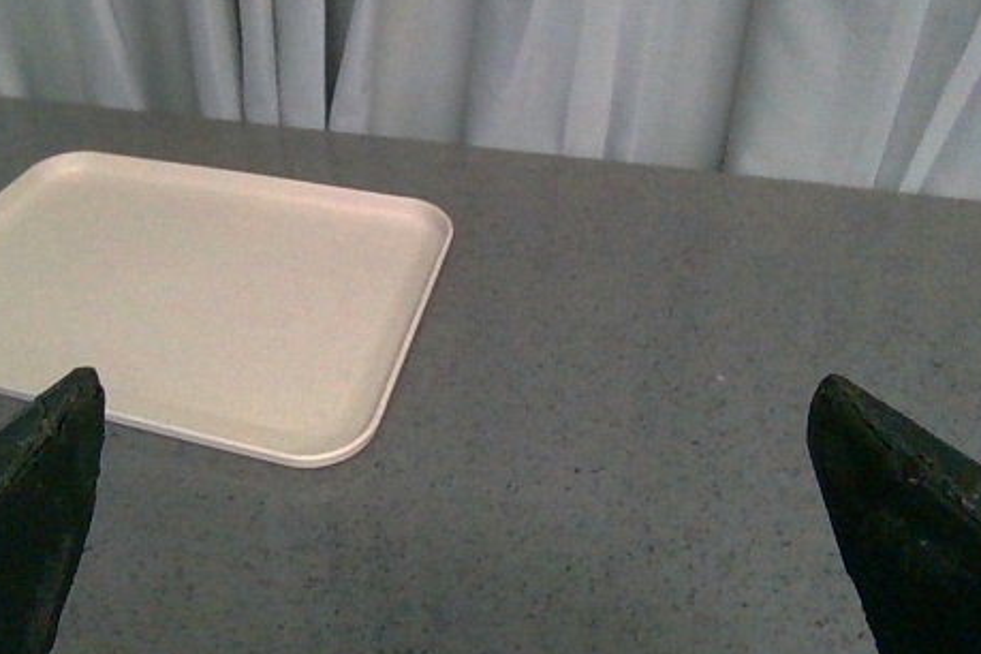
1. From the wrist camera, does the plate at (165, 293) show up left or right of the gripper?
left
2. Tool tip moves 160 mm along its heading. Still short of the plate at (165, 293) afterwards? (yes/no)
yes
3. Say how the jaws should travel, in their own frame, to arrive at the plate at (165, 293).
left by 142 mm, down by 230 mm, forward by 338 mm
